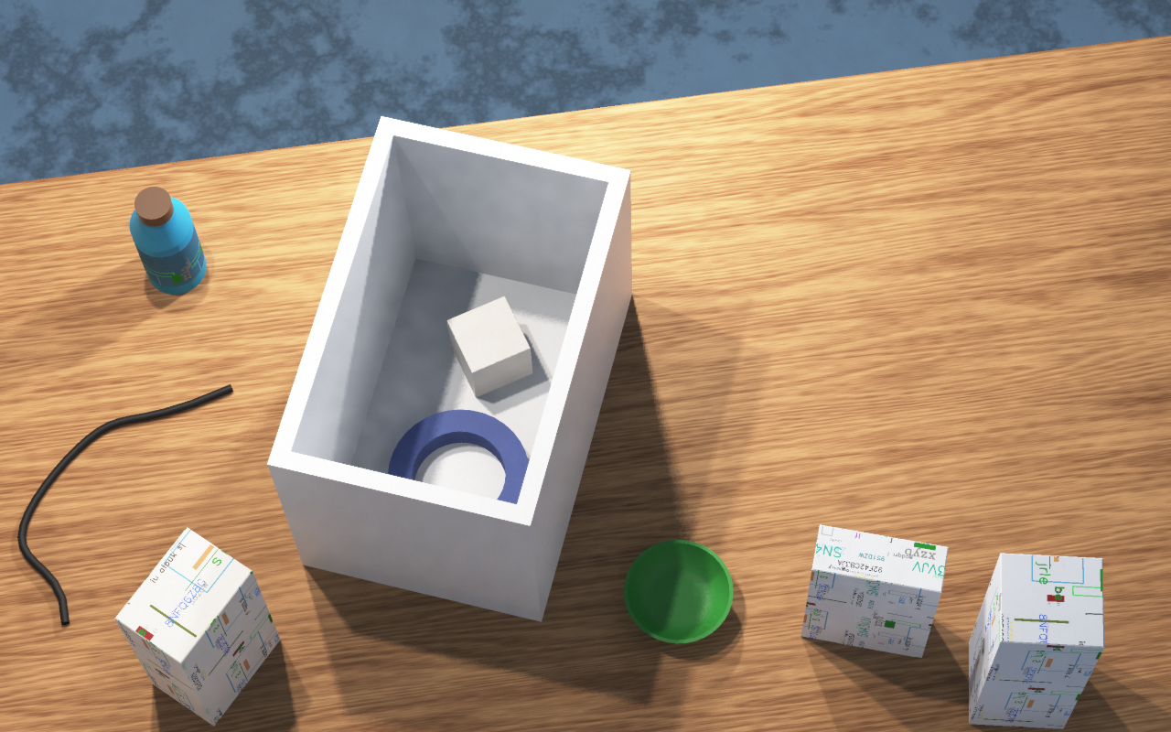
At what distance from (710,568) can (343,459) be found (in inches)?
12.16

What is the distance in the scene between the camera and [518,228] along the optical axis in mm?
2161

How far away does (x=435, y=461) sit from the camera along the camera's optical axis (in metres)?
2.190

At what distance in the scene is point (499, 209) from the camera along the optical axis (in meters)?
2.139

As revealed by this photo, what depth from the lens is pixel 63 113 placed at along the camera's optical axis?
3230mm

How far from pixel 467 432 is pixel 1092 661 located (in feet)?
1.799

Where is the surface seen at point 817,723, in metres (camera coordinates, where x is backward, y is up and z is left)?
(-2.096, -0.281, -0.182)

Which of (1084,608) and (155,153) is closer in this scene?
(1084,608)

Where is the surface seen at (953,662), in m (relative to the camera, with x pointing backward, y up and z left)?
(-2.114, -0.235, -0.292)

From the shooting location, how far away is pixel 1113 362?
87.22 inches

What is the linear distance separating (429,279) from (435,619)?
302mm

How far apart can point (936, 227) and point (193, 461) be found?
65.6 cm

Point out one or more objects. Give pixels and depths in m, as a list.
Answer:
- bottle (166, 242): 2.180 m
- bowl (678, 591): 2.139 m

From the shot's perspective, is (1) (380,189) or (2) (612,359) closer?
(1) (380,189)

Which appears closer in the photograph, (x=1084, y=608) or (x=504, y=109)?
(x=1084, y=608)

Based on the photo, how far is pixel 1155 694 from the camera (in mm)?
2100

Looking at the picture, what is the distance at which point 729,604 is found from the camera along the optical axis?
2.114 m

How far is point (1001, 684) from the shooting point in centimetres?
199.5
